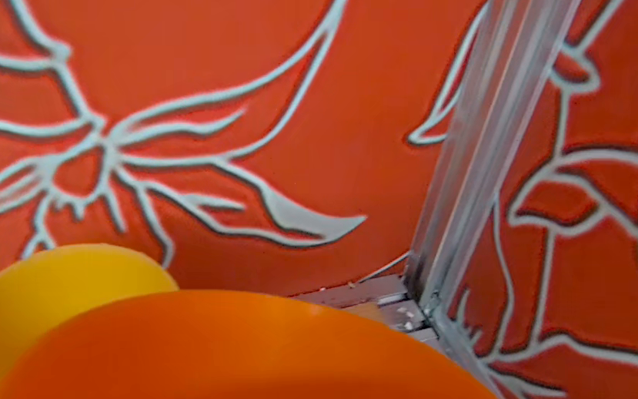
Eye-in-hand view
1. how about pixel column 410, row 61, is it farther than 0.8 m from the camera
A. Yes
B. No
B
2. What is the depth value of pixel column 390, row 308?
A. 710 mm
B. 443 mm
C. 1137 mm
B
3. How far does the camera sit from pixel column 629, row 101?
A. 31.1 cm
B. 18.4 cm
A
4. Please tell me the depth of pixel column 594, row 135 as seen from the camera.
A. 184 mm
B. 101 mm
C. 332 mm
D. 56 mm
C
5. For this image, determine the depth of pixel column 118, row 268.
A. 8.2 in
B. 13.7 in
A
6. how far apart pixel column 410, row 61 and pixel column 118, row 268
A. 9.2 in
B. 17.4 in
A
